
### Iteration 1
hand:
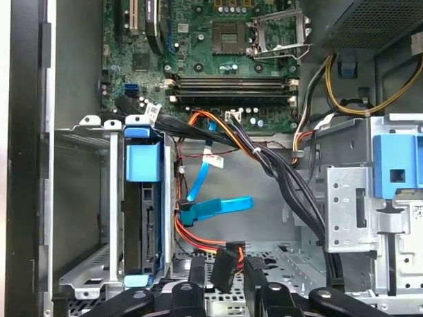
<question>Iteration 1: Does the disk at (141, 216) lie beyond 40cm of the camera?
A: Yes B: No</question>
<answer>B</answer>

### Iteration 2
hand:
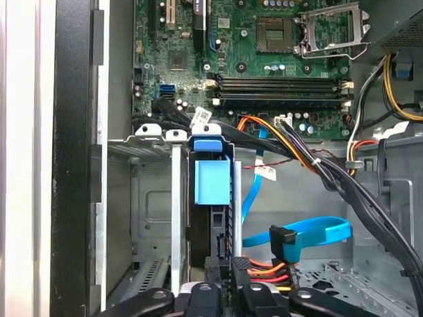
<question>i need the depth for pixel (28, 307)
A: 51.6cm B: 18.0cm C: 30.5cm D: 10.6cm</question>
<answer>C</answer>
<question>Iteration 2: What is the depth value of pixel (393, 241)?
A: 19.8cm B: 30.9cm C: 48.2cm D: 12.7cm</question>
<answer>A</answer>
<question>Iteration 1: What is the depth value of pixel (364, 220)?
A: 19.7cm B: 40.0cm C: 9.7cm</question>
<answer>A</answer>
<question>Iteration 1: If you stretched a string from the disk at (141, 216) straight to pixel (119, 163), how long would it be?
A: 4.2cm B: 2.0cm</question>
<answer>A</answer>
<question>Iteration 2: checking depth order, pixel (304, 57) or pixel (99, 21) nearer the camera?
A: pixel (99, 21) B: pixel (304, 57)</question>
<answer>A</answer>
